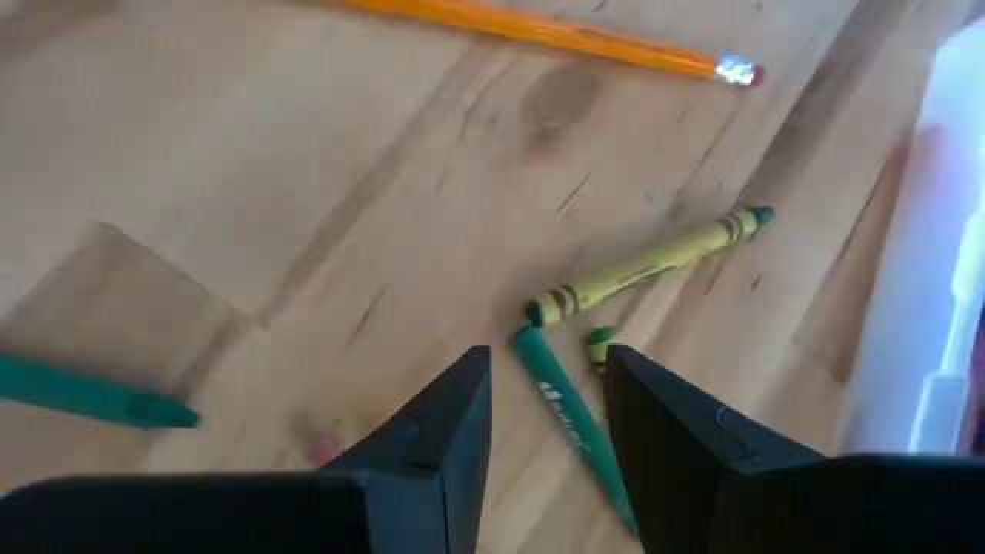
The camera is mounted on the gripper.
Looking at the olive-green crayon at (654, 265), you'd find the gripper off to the left in this shot.
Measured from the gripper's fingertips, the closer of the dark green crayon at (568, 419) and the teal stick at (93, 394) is the dark green crayon.
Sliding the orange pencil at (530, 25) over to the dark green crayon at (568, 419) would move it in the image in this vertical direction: down.
